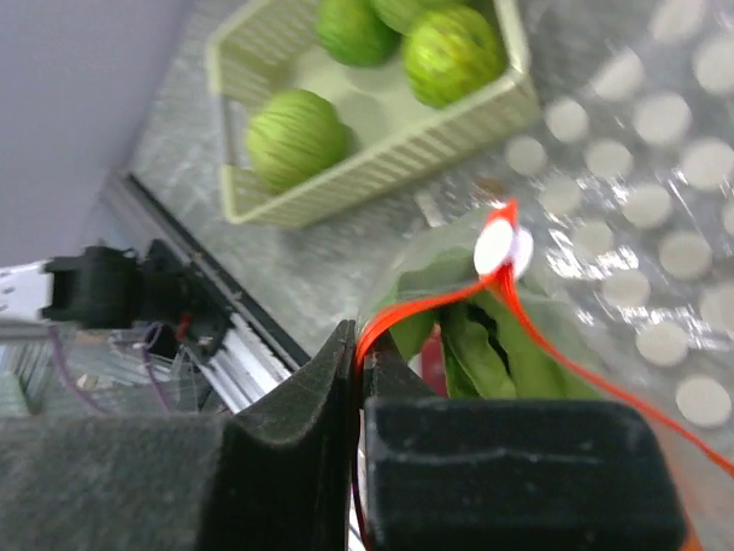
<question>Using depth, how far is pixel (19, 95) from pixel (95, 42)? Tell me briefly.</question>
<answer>Roughly 12.0 centimeters in a straight line.</answer>
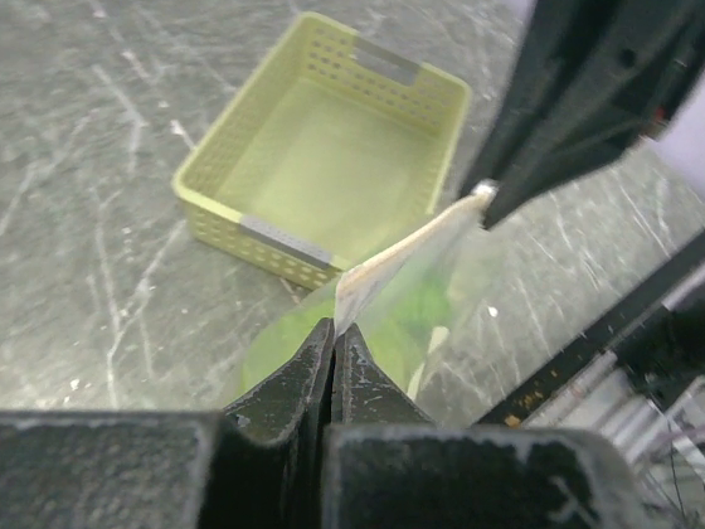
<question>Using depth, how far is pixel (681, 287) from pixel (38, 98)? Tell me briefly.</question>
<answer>Roughly 76.3 centimeters in a straight line.</answer>
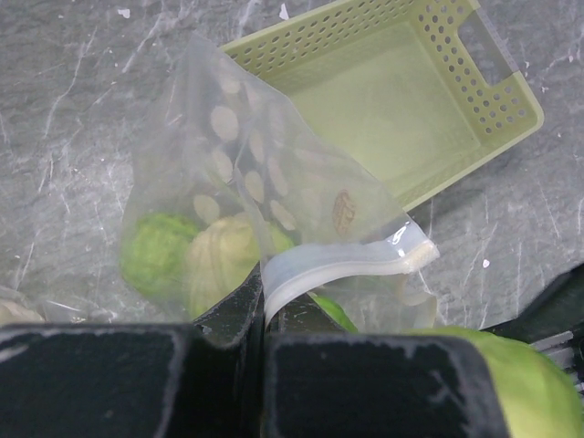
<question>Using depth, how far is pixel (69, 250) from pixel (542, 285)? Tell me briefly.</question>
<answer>Roughly 53.8 centimeters in a straight line.</answer>
